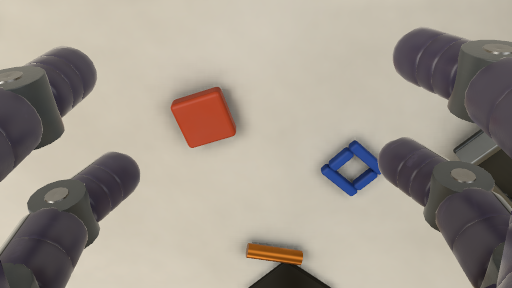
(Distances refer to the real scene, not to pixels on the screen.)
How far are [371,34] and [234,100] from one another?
12.5 cm

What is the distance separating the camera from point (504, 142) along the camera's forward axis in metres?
0.10

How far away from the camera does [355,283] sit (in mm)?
474

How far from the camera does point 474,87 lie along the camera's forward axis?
10.8 centimetres

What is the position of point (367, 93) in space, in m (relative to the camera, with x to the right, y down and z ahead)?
(0.096, -0.044, 0.346)

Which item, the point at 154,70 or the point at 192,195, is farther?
the point at 192,195

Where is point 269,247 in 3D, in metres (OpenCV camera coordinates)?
(0.015, 0.111, 0.431)

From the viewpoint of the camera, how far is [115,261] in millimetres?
448

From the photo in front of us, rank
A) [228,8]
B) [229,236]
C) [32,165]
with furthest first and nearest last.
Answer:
[229,236], [32,165], [228,8]

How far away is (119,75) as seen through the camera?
333 millimetres

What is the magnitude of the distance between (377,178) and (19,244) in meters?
0.33

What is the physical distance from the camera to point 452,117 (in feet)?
1.18

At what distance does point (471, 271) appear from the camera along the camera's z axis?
0.11 metres

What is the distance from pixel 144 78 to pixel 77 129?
0.271 feet

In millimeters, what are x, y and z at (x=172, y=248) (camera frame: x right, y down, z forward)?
(-92, 115, 439)

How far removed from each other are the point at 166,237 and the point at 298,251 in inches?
5.65

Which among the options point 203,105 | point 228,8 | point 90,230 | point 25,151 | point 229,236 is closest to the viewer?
point 25,151

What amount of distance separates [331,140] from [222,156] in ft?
0.34

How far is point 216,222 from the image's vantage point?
0.42 meters

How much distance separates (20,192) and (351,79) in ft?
1.10

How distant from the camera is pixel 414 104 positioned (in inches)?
13.85

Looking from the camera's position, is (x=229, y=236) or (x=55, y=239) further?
(x=229, y=236)

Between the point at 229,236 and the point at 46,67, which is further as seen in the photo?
the point at 229,236
